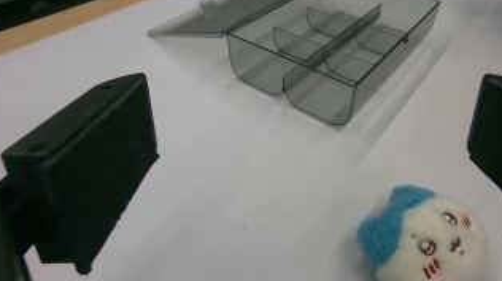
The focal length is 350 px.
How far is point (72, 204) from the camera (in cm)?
6.3
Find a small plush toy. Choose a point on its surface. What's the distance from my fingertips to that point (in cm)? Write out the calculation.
Where the fingertips would meet: at (318, 109), depth ≈ 11.2 cm
Small plush toy: at (421, 240), depth ≈ 16.6 cm
Forward = object depth - fingertip depth = 16.6 - 11.2 = 5.4 cm
Right of the fingertips ≈ 5.5 cm
Down from the fingertips ≈ 6.5 cm
Total distance = √(forward² + right² + down²) = √(5.4² + 5.5² + 6.5²) = 10.1 cm
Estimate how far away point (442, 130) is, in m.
0.268
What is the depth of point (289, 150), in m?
0.253
